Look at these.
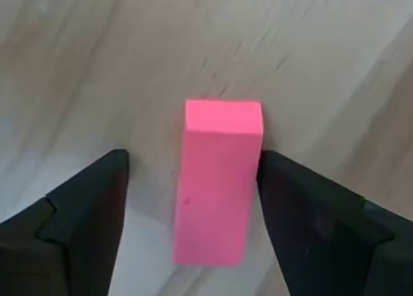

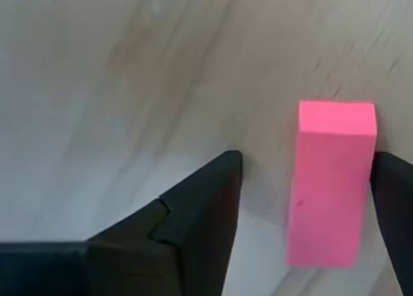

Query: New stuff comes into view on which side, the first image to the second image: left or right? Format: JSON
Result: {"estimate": "left"}
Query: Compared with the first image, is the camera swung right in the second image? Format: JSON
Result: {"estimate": "no"}
